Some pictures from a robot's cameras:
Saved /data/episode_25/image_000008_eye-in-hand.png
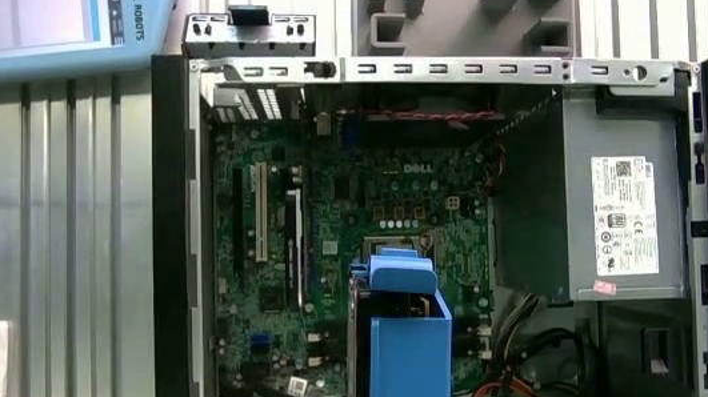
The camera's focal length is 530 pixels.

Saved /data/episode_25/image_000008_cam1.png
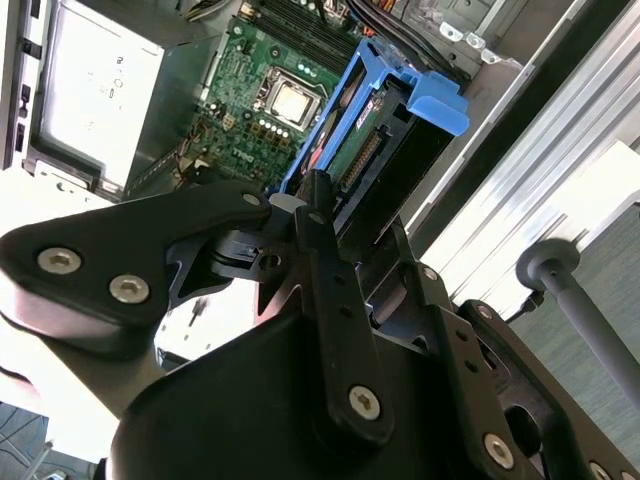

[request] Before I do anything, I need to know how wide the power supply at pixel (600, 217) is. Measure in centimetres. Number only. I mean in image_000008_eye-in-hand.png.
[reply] 14.8
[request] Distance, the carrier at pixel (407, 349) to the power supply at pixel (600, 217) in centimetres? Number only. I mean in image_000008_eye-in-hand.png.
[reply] 26.4
